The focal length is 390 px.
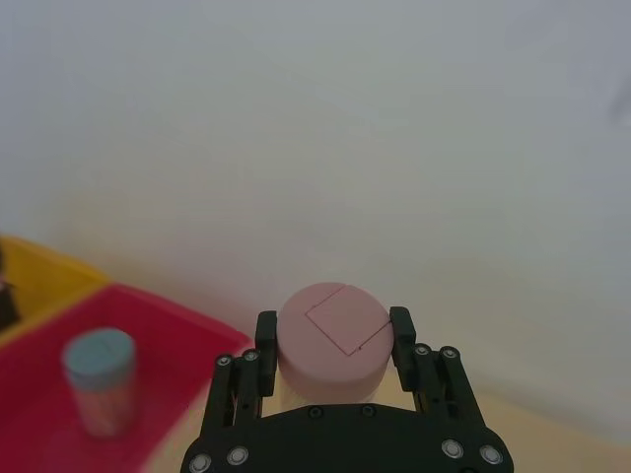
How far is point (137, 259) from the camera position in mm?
494

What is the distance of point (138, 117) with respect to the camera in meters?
0.42

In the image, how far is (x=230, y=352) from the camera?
366 mm

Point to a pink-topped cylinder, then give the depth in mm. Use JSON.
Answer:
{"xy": [334, 340], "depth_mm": 155}

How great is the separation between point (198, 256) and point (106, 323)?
0.12 m

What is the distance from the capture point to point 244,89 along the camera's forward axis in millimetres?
352

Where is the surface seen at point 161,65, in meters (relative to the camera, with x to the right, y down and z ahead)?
(-0.154, -0.169, 0.380)

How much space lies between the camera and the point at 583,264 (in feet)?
0.93

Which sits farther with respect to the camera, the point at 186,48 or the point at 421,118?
the point at 186,48

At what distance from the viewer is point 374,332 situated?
0.16 metres

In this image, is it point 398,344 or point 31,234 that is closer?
point 398,344

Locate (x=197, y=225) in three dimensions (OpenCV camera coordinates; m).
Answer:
(-0.134, -0.013, 0.434)

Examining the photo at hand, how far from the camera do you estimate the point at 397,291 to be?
0.36 meters

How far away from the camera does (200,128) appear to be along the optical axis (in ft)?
1.27

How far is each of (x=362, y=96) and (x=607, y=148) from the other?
17.5 cm

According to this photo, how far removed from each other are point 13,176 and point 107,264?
188 millimetres

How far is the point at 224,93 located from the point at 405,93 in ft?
0.56
